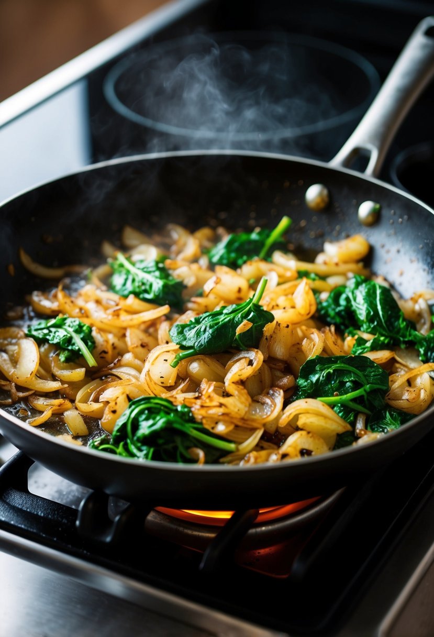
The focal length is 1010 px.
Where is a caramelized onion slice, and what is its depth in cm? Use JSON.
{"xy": [46, 268], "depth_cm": 75.7}
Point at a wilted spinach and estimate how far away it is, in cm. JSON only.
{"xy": [160, 433], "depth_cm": 55.0}
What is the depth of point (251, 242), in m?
0.781
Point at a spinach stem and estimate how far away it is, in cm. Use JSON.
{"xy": [350, 397], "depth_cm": 59.6}
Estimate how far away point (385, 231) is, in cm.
75.8
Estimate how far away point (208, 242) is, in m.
0.805
